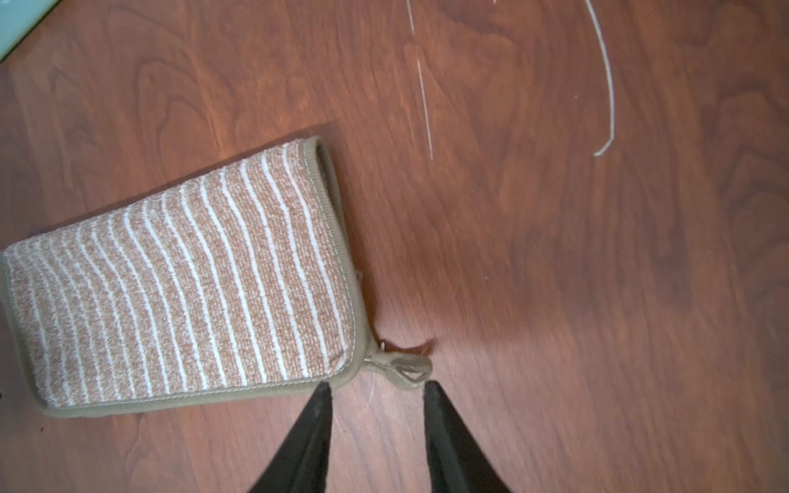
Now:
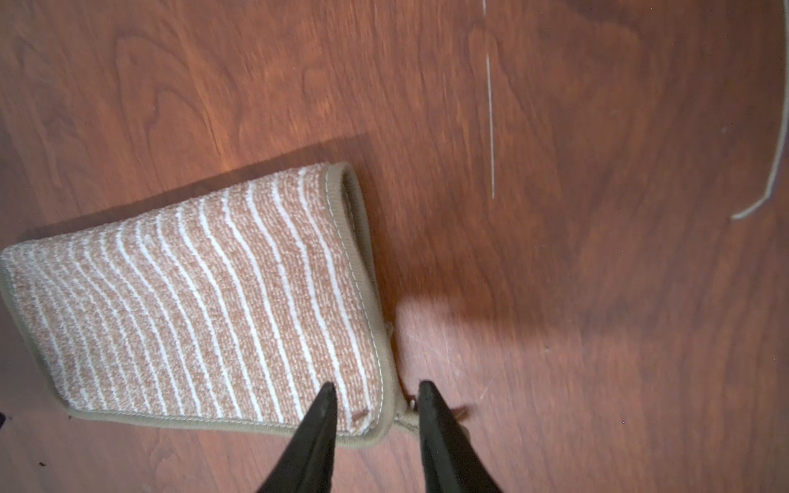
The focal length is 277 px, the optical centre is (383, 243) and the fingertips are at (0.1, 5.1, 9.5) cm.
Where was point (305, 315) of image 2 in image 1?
[288, 269]
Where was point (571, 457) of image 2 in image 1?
[519, 375]
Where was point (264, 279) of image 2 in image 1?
[252, 242]
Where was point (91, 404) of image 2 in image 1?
[72, 399]
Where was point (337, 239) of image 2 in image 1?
[313, 194]
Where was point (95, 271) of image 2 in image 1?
[99, 252]
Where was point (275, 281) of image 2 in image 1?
[262, 243]
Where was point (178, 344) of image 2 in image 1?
[170, 318]
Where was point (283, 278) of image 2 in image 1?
[269, 239]
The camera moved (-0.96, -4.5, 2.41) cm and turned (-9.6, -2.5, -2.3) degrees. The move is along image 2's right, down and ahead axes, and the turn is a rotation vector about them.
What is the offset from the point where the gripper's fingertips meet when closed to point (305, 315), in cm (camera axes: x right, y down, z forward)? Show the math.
Match in image 1: (288, 269)
Lens distortion: small
With the camera's turn undone = (288, 269) rotated by (9.6, 2.5, 2.3) degrees = (301, 219)
Parallax in y = 219 − 315 = -96 px
Pixels from centre = 219 − 243 = -24 px
Depth = (focal length × move down − pixels from centre × move ahead) ÷ parallax = (277 × (-4.5) − (-24) × 2.41) ÷ (-96) = (-1246.5 − (-57.84)) ÷ (-96) = -1188.66 ÷ (-96) = 12.4 cm
Right of the camera ≈ -3.5 cm
Down from the camera ≈ 3.0 cm
From the fingertips = (right, down, depth) − fingertips = (-3.5, 3.0, 12.4) − (0.1, 5.1, 9.5) = (-3.6, -2.1, 2.9) cm
Would closing now pinch that exact spot? no
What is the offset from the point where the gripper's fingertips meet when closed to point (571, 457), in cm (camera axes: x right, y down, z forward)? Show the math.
Match in image 1: (519, 375)
Lens distortion: small
With the camera's turn undone = (519, 375) rotated by (9.6, 2.5, 2.3) degrees = (521, 329)
Parallax in y = 329 − 457 = -128 px
Pixels from centre = 329 − 243 = 86 px
Depth = (focal length × move down − pixels from centre × move ahead) ÷ parallax = (277 × (-4.5) − 86 × 2.41) ÷ (-128) = (-1246.5 − 207.26) ÷ (-128) = -1453.76 ÷ (-128) = 11.4 cm
Right of the camera ≈ 7.8 cm
Down from the camera ≈ 8.2 cm
From the fingertips = (right, down, depth) − fingertips = (7.8, 8.2, 11.4) − (0.1, 5.1, 9.5) = (7.7, 3.1, 1.9) cm
Would closing now pinch that exact spot? no
